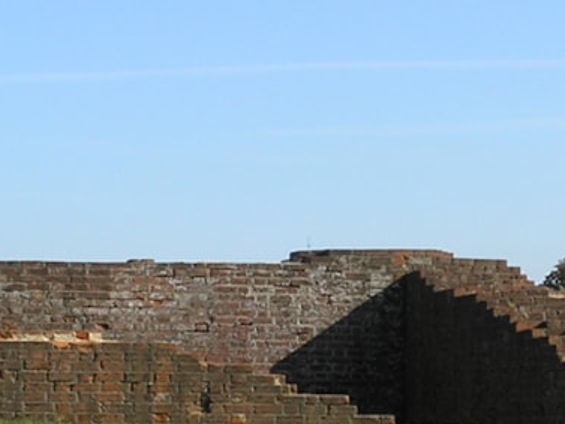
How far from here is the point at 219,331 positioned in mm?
20463

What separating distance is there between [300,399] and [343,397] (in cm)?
39

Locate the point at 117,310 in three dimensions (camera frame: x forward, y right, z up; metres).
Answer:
(20.19, -1.75, -1.05)

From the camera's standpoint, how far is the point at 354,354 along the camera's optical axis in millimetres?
20838

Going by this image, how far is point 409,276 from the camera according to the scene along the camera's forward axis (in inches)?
821

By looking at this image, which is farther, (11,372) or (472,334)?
(472,334)

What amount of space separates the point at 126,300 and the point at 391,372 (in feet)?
10.1

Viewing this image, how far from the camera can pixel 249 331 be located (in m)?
20.5

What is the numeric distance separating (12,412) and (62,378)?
0.50m

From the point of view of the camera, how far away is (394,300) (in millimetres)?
20931

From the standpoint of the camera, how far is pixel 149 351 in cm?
1638

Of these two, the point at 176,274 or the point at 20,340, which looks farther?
the point at 176,274

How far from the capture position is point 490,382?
1879 cm

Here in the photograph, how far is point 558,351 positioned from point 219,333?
14.1 feet

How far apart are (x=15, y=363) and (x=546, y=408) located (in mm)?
5008

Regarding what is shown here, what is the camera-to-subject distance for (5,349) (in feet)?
53.0

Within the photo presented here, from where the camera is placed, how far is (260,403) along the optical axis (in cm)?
1648

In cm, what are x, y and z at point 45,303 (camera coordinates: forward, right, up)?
(2004, -248, -96)

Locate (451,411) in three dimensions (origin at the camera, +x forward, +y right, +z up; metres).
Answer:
(19.63, 1.77, -2.09)

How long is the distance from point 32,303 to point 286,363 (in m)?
2.81

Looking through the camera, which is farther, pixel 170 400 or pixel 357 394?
pixel 357 394
